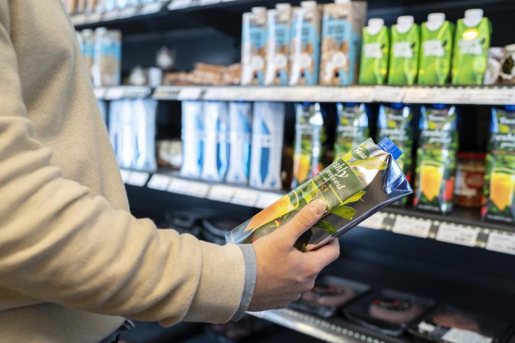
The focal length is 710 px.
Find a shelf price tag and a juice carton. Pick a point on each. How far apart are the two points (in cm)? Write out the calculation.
Shelf price tag: at (457, 234), depth ≈ 118.4 cm
Juice carton: at (338, 194), depth ≈ 87.6 cm
Difference in the image plane ≈ 24.6 cm
Depth difference = 118.4 − 87.6 = 30.8 cm
Total distance = √(difference in the image plane² + depth difference²) = √(24.6² + 30.8²) = 39.4 cm
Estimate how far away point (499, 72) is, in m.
1.222
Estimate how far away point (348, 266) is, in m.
1.652
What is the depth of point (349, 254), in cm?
164.2
